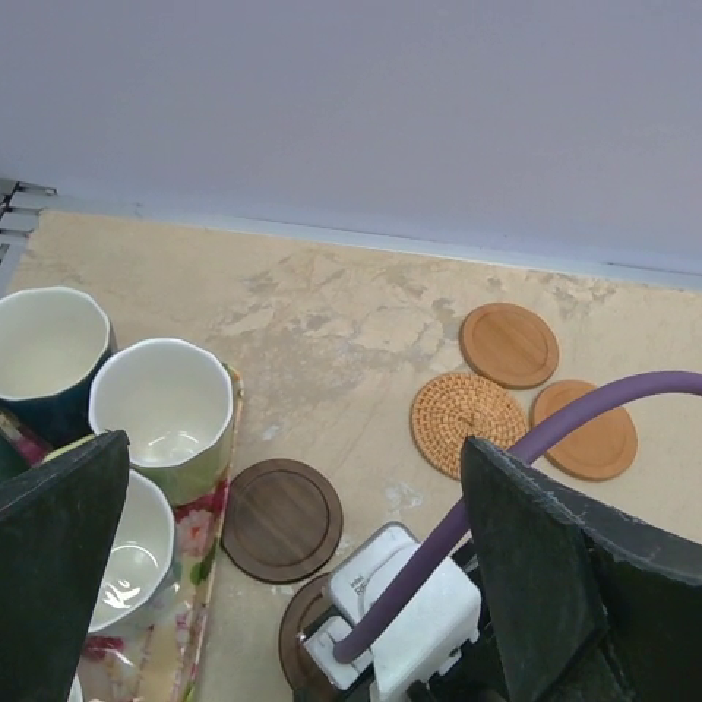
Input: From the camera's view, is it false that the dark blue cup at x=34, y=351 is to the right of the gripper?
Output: Yes
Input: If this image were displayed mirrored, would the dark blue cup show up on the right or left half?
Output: Right
